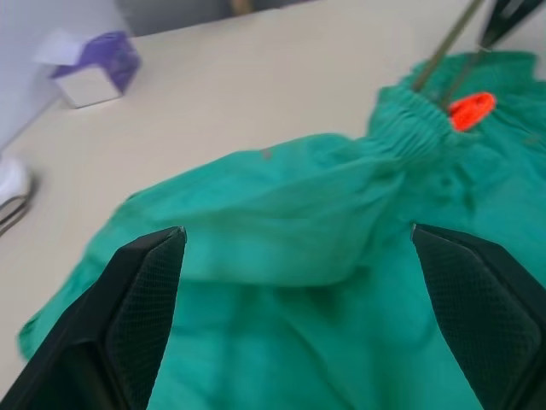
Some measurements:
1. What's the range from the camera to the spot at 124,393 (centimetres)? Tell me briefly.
The spot at 124,393 appears at a camera distance of 6.2 cm.
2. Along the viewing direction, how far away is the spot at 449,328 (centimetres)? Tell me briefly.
The distance from the camera to the spot at 449,328 is 8.4 cm.
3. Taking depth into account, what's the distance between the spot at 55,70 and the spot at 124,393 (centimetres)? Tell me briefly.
Measured in 3D, the distance from the spot at 55,70 to the spot at 124,393 is 64.0 cm.
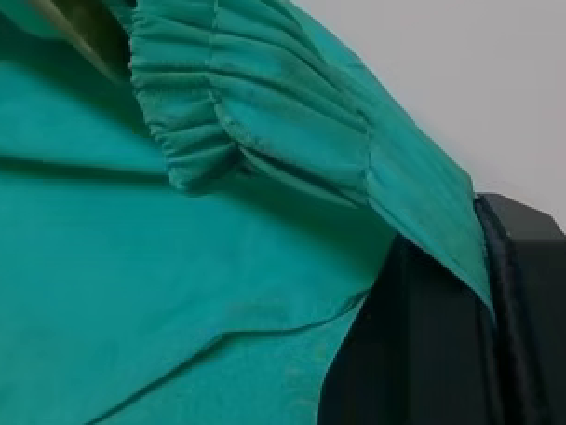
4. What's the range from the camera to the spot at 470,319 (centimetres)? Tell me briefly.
The spot at 470,319 appears at a camera distance of 6.7 cm.
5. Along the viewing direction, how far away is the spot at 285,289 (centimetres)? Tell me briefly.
The distance from the camera to the spot at 285,289 is 11.3 cm.
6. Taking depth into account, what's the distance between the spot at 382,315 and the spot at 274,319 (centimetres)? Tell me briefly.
Measured in 3D, the distance from the spot at 382,315 to the spot at 274,319 is 4.4 cm.
